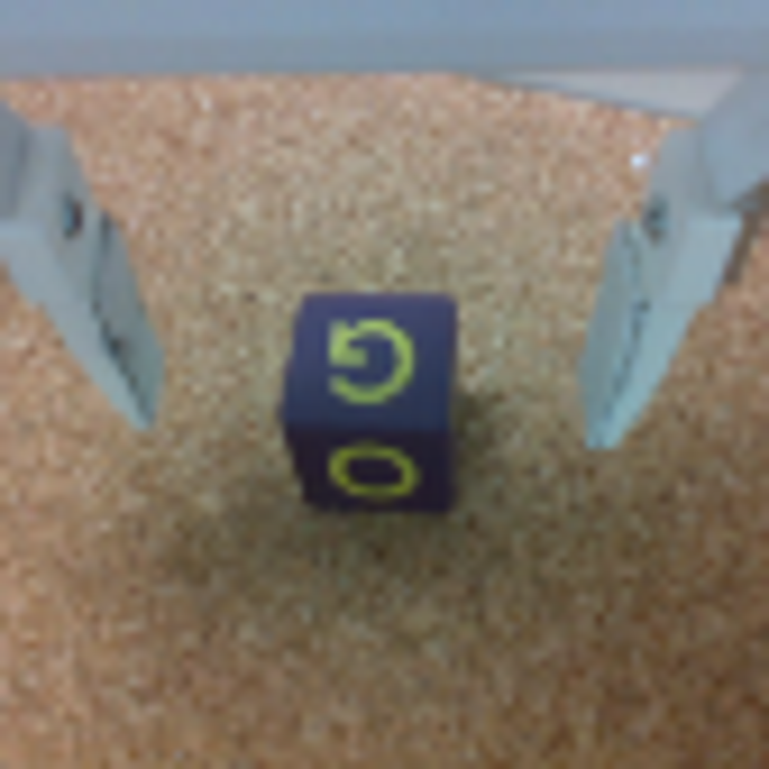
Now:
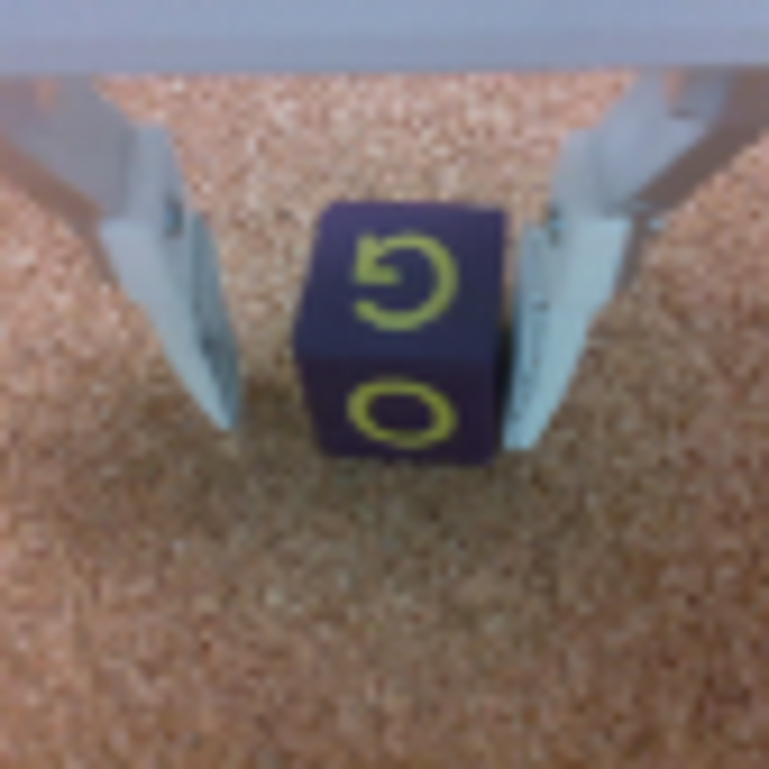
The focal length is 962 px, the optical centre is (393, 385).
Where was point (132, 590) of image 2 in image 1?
[123, 629]
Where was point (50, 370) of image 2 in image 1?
[48, 441]
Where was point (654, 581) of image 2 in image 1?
[568, 606]
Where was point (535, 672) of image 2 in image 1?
[469, 687]
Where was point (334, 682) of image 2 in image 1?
[299, 701]
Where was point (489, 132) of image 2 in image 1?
[428, 219]
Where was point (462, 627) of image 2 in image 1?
[407, 651]
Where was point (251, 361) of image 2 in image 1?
[224, 426]
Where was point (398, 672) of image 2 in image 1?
[353, 691]
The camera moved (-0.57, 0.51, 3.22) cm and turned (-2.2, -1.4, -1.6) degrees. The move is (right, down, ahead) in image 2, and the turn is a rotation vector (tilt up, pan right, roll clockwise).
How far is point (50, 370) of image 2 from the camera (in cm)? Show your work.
Match in image 1: (48, 441)
Lens distortion: small
Corrected for the turn = (48, 441) rotated by (2.2, 1.4, 1.6) degrees = (74, 394)
Shift in x = 74 - 50 = 24 px
Pixels from centre = 74 - 393 = -319 px
Depth = (focal length * move right - pixels from centre * move ahead) / shift = (962 * (-0.57) - (-319) * 3.22) / 24 = (-548.34 - (-1027.18)) / 24 = 478.84 / 24 = 20.0 cm
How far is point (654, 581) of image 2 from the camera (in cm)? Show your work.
Match in image 1: (568, 606)
Lens distortion: small
Corrected for the turn = (568, 606) rotated by (2.2, 1.4, 1.6) degrees = (585, 573)
Shift in x = 585 - 654 = -69 px
Pixels from centre = 585 - 393 = 192 px
Depth = (focal length * move right - pixels from centre * move ahead) / shift = (962 * (-0.57) - 192 * 3.22) / (-69) = (-548.34 - 618.24) / (-69) = -1166.58 / (-69) = 16.9 cm
